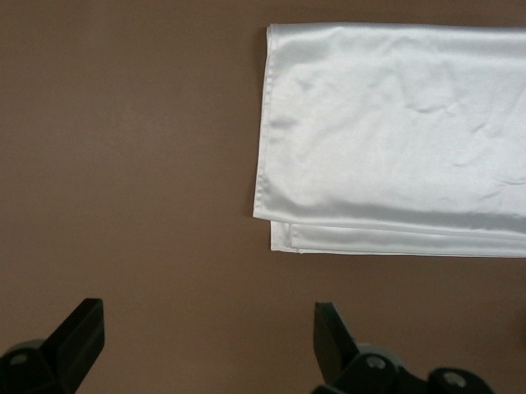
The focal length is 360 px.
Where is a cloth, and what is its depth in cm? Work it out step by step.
Pixel: (396, 133)
Opposite edges: (389, 254), (393, 25)
Size in the image = √((393 − 389)² + (254 − 25)²) = 229 px
Real size ≈ 35.8 cm
Depth = focal length × real size ÷ size in the image = 360 × 35.8 ÷ 229 = 56.3 cm
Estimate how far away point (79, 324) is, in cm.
12.7
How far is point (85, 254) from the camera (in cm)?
60.0
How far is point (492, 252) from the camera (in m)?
0.569
